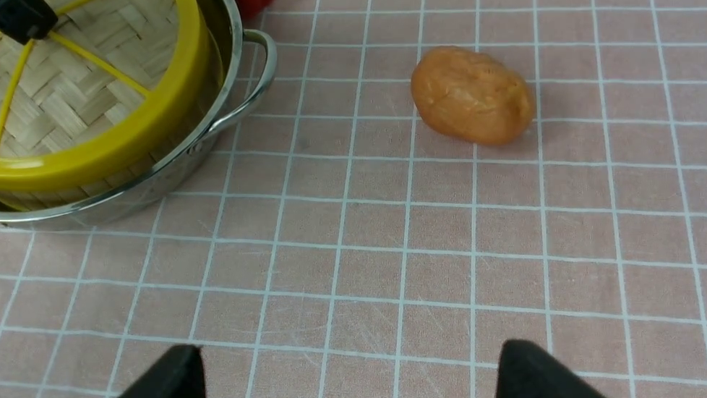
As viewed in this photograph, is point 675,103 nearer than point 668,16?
Yes

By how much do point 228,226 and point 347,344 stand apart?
0.132 metres

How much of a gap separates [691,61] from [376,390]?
1.182ft

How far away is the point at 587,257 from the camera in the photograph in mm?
461

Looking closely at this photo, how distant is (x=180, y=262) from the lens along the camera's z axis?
1.598 ft

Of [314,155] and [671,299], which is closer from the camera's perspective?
[671,299]

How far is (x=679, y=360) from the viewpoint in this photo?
0.420m

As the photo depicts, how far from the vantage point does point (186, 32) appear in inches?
18.95

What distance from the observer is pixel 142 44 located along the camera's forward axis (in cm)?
47.7

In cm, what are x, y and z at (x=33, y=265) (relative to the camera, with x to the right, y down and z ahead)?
(-24.7, 5.1, 49.7)

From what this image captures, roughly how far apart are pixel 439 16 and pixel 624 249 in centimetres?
25.7

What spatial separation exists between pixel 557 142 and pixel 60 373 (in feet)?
1.316

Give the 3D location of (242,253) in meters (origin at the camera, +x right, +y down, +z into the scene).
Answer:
(-0.083, 0.041, 0.486)

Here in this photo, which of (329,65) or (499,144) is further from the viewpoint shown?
(329,65)

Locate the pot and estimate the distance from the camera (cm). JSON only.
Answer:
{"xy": [233, 42], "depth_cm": 49.9}

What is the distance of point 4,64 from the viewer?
18.46 inches

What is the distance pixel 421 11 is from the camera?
0.592 metres

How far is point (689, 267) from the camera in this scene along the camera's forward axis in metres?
0.450
